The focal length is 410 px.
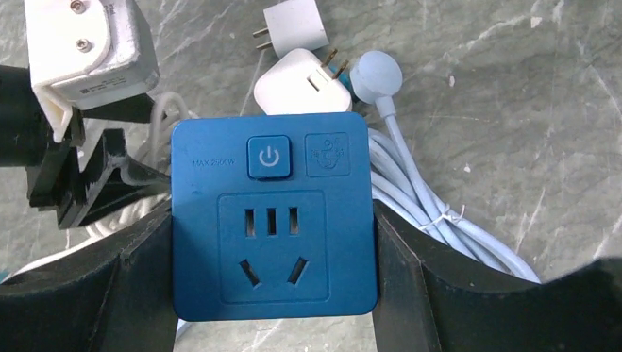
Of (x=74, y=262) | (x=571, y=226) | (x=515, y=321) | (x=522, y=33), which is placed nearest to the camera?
(x=515, y=321)

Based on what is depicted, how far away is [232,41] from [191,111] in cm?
7.2

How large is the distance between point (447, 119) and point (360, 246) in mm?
220

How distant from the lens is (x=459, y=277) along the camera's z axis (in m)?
0.08

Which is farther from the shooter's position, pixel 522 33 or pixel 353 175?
pixel 522 33

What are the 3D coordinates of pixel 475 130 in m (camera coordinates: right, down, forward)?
(0.120, -0.034, 0.303)

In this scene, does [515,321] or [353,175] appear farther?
[353,175]

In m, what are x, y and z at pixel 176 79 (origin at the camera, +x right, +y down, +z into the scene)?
(-0.121, -0.087, 0.360)

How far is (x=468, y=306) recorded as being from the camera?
0.06 metres

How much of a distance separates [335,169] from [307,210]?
14 mm

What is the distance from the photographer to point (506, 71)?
304 mm

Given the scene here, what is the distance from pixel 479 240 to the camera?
0.924 ft

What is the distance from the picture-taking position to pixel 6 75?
205mm

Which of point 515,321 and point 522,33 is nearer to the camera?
point 515,321

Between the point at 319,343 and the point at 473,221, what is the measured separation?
142 mm

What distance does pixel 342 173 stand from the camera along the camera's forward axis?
11.8 cm

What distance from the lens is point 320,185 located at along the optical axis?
4.61 inches

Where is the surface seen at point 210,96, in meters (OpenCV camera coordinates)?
(-0.088, -0.069, 0.351)

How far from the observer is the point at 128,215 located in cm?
29.2

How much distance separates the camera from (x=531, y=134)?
0.29 metres

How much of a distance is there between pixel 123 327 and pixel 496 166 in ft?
0.90

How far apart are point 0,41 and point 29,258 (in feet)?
0.76

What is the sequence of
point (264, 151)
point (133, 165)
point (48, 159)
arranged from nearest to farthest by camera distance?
1. point (264, 151)
2. point (48, 159)
3. point (133, 165)
